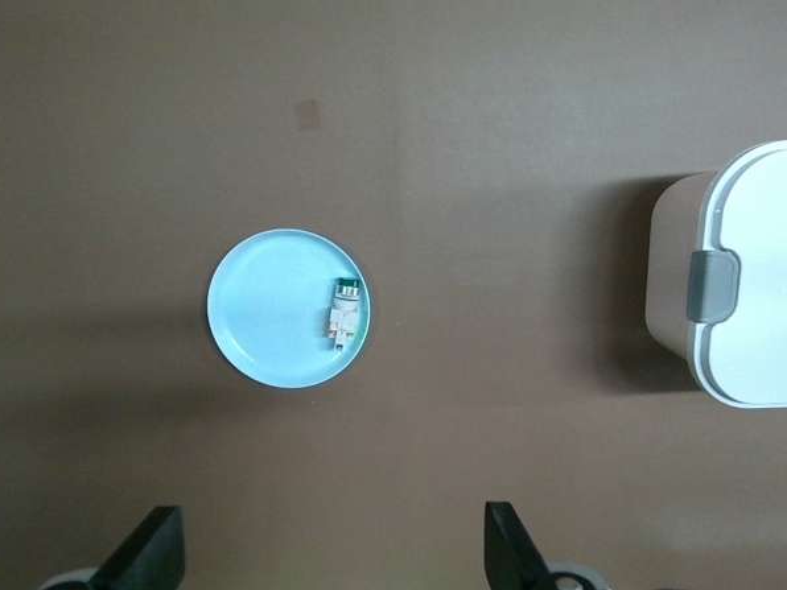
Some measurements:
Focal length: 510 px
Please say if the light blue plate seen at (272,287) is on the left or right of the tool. Confirmed: left.
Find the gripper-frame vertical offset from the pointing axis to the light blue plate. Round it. Shift 6 centimetres up to line up.
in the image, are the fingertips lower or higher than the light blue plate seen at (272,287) The fingertips are lower in the image.
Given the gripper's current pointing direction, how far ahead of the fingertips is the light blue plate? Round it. 43 centimetres from the fingertips.
